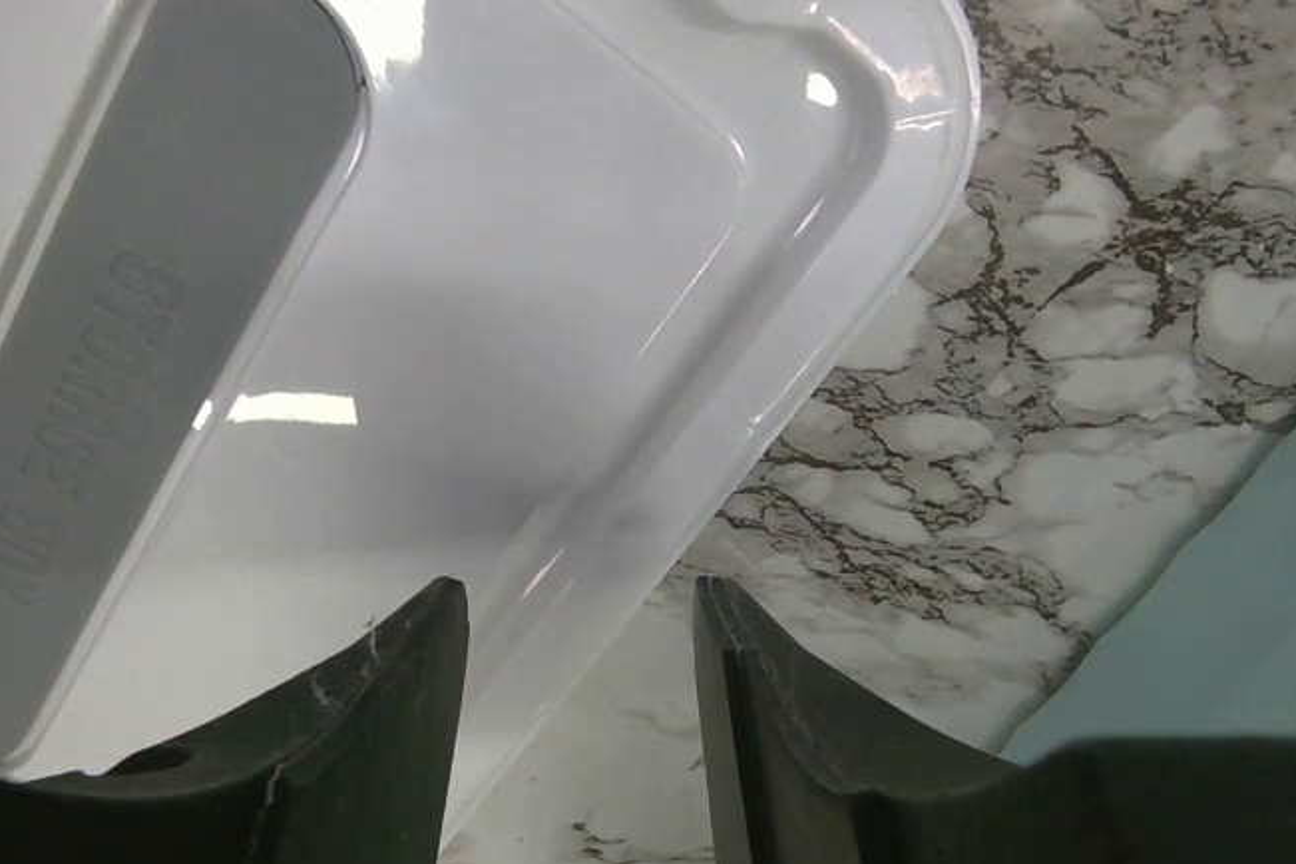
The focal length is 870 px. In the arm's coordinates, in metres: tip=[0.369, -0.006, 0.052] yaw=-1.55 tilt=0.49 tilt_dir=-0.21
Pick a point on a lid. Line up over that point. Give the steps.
Lid: pixel (311, 303)
Where the gripper would land: (571, 515)
Gap right in the picture ≈ -0.045 m
Gap up in the picture ≈ 0.046 m
Picture right, in the arm's axes = (cos(yaw), sin(yaw)) = (cos(-1.55), sin(-1.55)) = (0.021, -1.000)
Picture up, in the arm's axes = (-sin(yaw), cos(yaw)) = (1.000, 0.021)
Move = gap right × picture right + gap up × picture up = -0.045 × (0.021, -1.000) + 0.046 × (1.000, 0.021) = (0.045, 0.046) m
Target = tip + move = (0.369, -0.006) + (0.045, 0.046) = (0.414, 0.040) m
Length of the move = √(0.045² + 0.046²) = 0.064 m
Lined up to begin with (within 0.02 m)? 0.064 ≥ 0.02, so no
